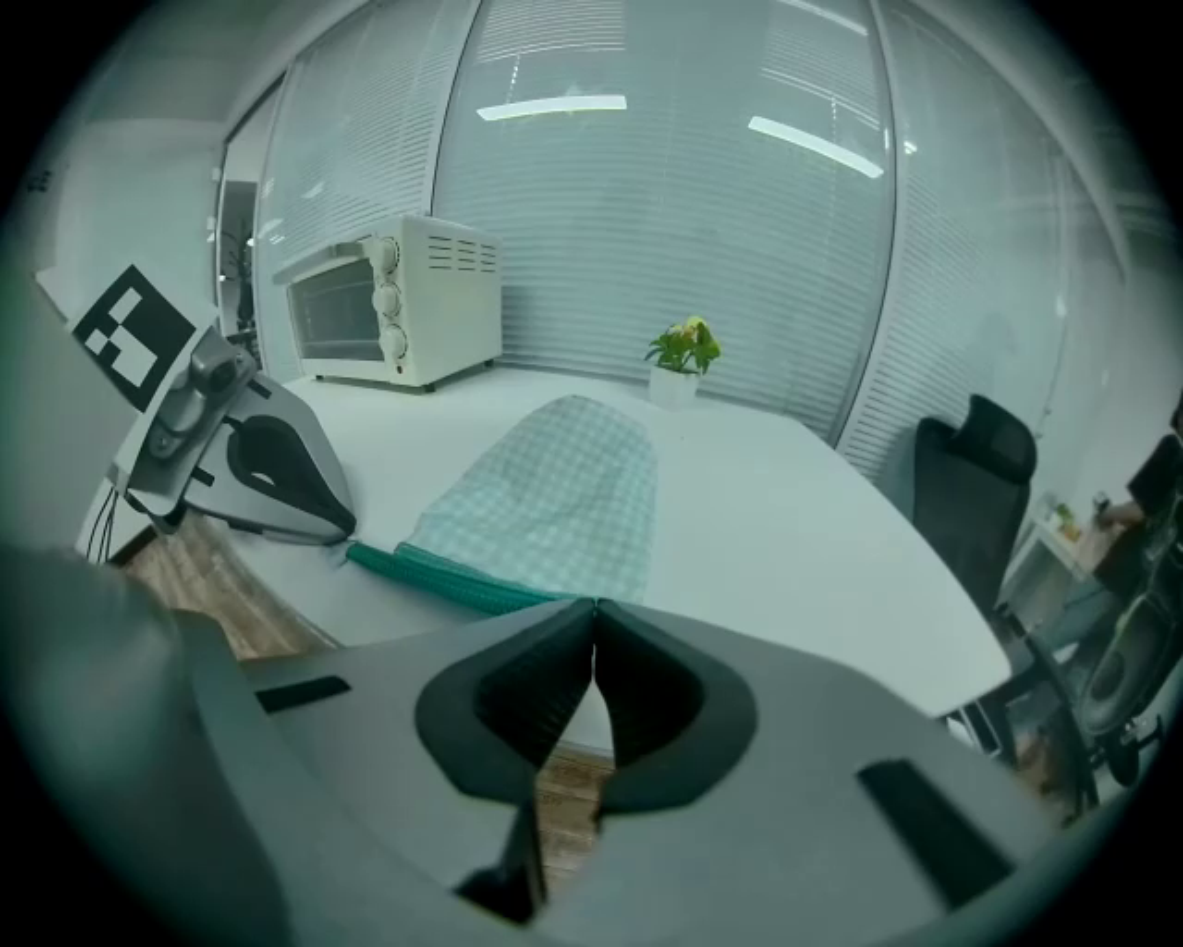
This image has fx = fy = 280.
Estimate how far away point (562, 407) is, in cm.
22.5
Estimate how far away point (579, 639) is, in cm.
9.3
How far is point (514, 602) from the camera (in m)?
0.131
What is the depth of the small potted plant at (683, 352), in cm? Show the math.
Real size ~ 15.2 cm
Endpoints: (653, 400), (704, 320)
Apparent size = sqrt((704 - 653)**2 + (400 - 320)**2) = 95 px
Distance = focal length * real size / apparent size = 280 * 15.2 / 95 = 44.8 cm
